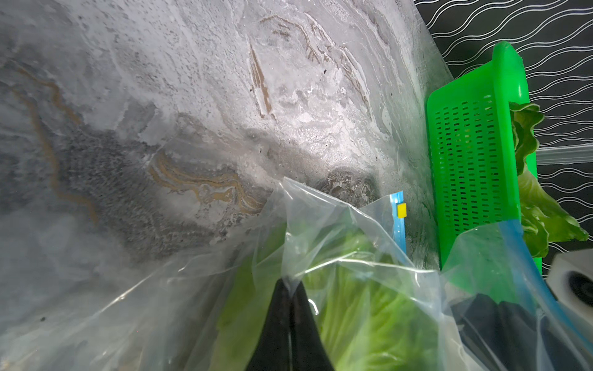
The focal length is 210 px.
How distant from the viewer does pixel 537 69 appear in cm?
41.6

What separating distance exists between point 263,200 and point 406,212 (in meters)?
0.229

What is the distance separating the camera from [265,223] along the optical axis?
0.157 m

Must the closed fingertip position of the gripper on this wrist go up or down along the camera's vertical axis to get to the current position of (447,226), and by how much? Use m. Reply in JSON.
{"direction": "down", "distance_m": 0.025}

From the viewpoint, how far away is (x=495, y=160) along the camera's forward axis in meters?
0.273

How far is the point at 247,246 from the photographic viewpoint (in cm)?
14.9

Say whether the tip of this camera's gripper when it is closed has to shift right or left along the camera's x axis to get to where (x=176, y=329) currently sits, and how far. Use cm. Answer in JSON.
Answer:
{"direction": "left", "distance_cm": 6.7}

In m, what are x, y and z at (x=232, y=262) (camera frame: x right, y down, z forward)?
(-0.041, 0.056, 0.142)

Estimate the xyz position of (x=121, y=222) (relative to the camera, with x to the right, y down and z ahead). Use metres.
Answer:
(-0.089, 0.023, 0.108)

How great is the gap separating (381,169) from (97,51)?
26.6cm

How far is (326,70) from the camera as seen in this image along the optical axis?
20.6 centimetres

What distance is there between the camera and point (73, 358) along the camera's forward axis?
0.096 m

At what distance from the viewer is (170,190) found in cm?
12.2

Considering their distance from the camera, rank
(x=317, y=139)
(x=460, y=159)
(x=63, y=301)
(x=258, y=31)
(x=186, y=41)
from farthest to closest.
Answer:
(x=460, y=159)
(x=317, y=139)
(x=258, y=31)
(x=186, y=41)
(x=63, y=301)

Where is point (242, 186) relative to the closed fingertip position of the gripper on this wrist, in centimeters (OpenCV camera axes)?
(-3.6, -4.3, 5.3)

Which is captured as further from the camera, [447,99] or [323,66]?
[447,99]

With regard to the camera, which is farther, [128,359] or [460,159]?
[460,159]

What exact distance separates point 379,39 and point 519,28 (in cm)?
30.6

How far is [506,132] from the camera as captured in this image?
0.264m

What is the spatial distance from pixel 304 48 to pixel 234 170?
12.6 centimetres

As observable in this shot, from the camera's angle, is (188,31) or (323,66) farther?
(323,66)

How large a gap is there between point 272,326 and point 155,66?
138 millimetres

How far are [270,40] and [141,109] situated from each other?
0.108 m

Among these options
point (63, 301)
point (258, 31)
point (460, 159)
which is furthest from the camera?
point (460, 159)

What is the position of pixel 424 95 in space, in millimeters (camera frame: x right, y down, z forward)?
(223, -125, 349)

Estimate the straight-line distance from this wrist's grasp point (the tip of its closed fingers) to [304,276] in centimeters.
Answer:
5.8

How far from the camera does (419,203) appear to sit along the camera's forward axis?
12.48 inches
